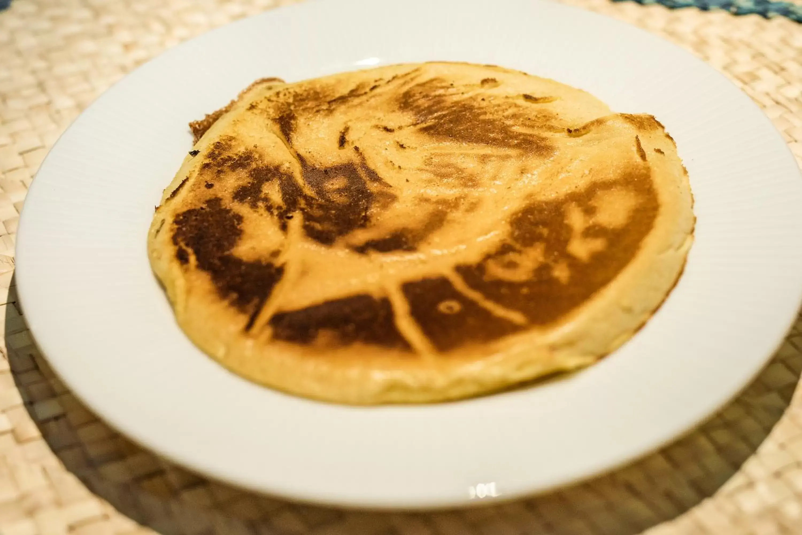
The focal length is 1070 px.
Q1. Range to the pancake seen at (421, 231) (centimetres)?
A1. 34.5 cm

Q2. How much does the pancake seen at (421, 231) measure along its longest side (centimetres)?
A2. 17.5 cm

